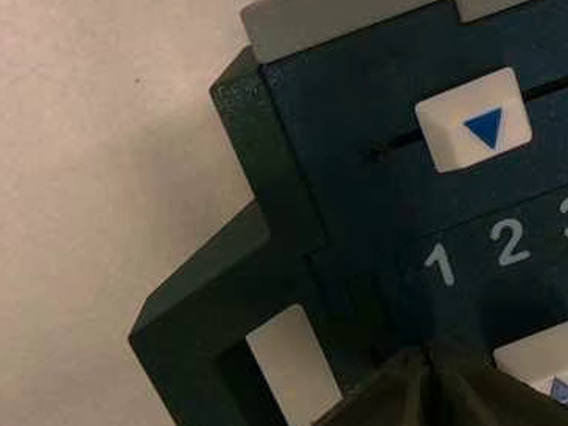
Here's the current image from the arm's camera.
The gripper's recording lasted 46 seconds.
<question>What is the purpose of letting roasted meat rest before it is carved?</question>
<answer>Resting allows the meat to retain more of its juices when it is carved.</answer>
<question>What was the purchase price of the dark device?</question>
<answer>The photo cannot show this.</answer>
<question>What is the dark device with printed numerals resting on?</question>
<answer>The dark device is resting on a pale, flat surface.</answer>
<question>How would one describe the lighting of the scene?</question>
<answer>Dim, with shadows</answer>
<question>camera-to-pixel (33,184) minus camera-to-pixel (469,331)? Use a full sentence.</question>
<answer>In this image, pixel (33,184) is behind pixel (469,331) by roughly 0.085 m.</answer>
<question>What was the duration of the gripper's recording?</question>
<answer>The recording lasted 46 seconds.</answer>
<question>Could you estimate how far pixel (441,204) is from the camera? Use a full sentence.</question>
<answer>From where the picture was taken, pixel (441,204) is about 0.133 m away.</answer>
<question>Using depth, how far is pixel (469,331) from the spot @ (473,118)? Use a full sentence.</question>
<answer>The estimated distance from the spot @ (473,118) to pixel (469,331) is 0.052 m.</answer>
